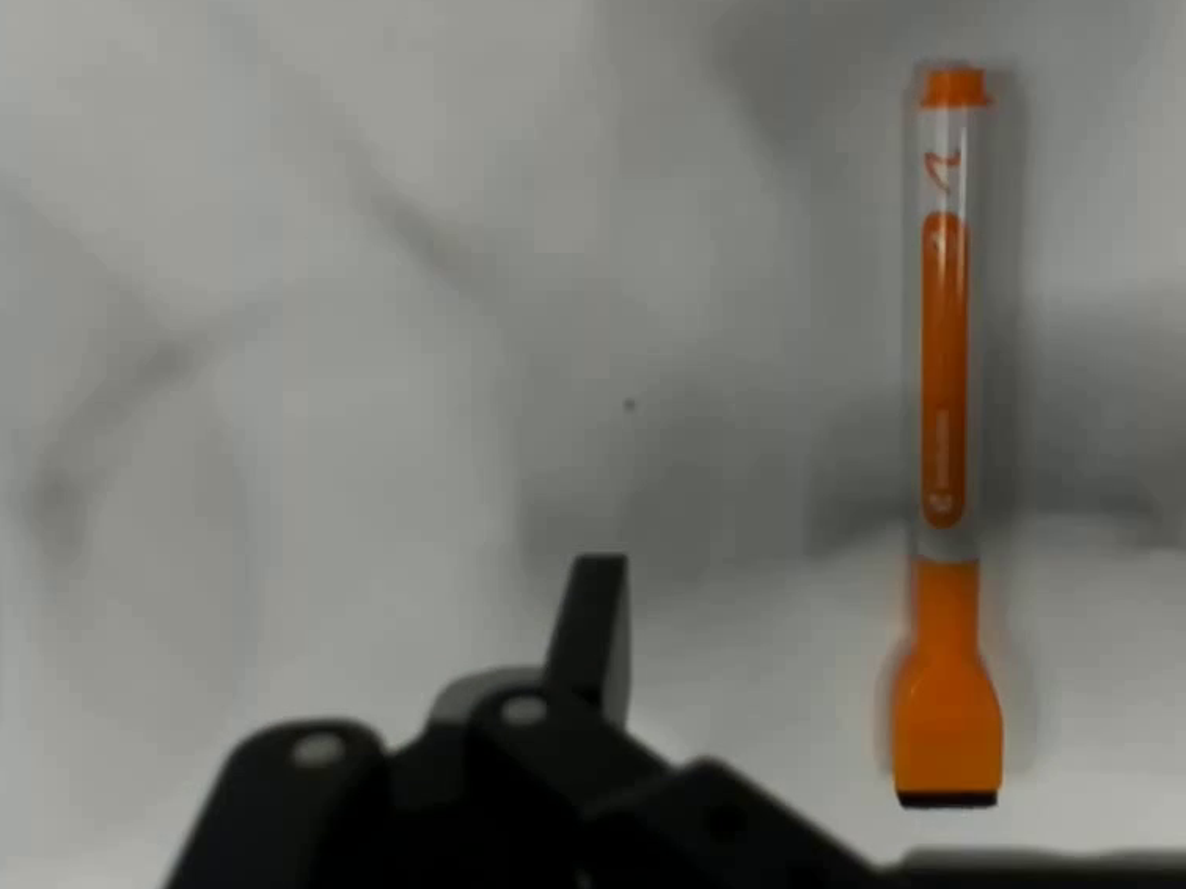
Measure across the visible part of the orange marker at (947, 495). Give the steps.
Real size ≈ 12.3 cm
Edges: (947, 66), (947, 806)
Apparent size = 806 - 66 = 740 px
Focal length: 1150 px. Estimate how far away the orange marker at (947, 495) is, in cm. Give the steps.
Depth = focal length · real size / apparent size = 1150 · 12.3 / 740 = 19.1 cm
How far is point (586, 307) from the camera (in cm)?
18.7
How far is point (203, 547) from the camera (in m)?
0.21
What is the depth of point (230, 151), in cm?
18.2
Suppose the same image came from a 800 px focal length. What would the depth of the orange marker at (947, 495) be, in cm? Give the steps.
Depth = focal length · real size / apparent size = 800 · 12.3 / 740 = 13.3 cm
